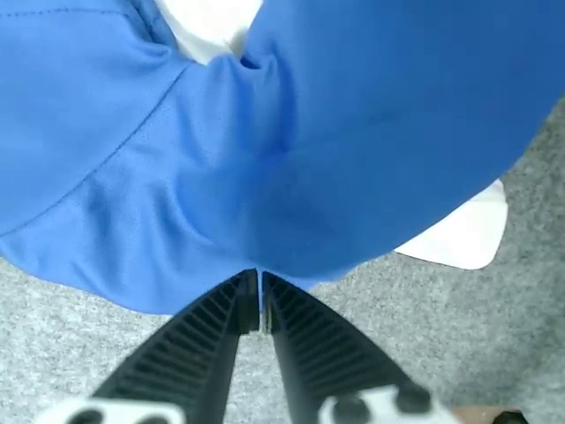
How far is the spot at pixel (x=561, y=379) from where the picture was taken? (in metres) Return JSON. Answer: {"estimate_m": 0.240}
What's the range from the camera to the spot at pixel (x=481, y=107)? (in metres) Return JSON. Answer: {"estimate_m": 0.124}
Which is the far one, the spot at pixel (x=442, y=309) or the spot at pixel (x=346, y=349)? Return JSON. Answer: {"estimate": "spot at pixel (x=442, y=309)"}
